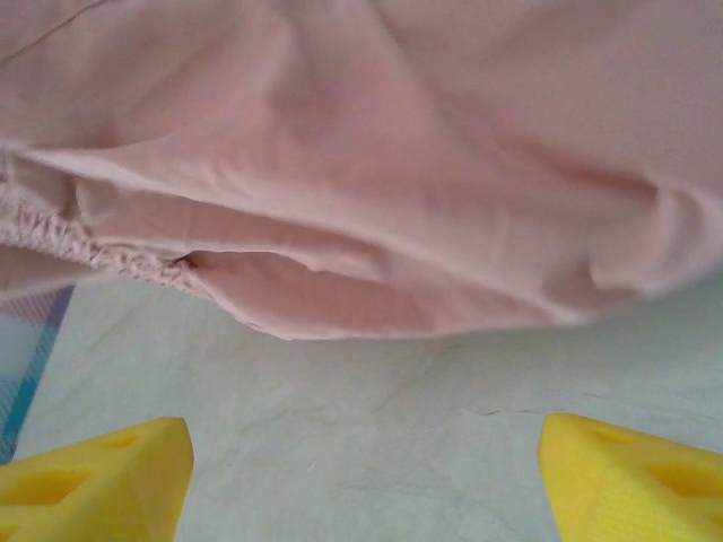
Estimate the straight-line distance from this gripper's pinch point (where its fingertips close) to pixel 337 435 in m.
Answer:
0.29

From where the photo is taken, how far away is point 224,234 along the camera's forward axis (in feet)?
0.72

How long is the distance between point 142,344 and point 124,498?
0.54 meters

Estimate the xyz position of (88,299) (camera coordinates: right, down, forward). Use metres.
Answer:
(-0.400, 0.041, 0.659)

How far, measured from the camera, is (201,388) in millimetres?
471

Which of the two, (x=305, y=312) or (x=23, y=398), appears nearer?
(x=305, y=312)

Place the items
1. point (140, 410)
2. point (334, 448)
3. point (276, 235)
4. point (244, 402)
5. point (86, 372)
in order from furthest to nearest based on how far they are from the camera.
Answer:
point (86, 372) > point (140, 410) > point (244, 402) > point (334, 448) > point (276, 235)

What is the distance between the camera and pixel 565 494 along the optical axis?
0.08 m

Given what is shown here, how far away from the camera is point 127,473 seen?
0.232 ft

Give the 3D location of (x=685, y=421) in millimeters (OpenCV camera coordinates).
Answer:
(190, 86, 254)

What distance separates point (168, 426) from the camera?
86mm

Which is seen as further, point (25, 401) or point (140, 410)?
point (25, 401)

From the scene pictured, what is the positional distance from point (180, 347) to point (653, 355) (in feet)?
1.50

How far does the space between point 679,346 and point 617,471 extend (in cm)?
25.5

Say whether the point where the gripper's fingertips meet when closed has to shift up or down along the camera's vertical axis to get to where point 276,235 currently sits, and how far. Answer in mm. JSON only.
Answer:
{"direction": "up", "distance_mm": 53}

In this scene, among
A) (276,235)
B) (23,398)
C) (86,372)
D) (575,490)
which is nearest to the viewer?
(575,490)

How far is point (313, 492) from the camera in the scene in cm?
36.3

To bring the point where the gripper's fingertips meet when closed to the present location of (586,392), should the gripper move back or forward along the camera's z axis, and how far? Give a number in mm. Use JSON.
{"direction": "forward", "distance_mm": 192}

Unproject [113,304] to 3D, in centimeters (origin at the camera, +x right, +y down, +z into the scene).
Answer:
(-33.9, 4.4, 61.6)

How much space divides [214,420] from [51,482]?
40.4 centimetres

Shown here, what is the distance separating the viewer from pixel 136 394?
525mm

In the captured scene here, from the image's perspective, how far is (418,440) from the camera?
33.2 cm

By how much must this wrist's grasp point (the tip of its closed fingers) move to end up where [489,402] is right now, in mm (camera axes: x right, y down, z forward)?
(93, 57, 222)

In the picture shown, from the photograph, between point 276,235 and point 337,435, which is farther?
point 337,435

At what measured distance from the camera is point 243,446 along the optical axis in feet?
1.36

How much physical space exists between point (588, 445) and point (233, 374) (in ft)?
1.38

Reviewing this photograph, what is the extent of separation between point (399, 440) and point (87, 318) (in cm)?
52.5
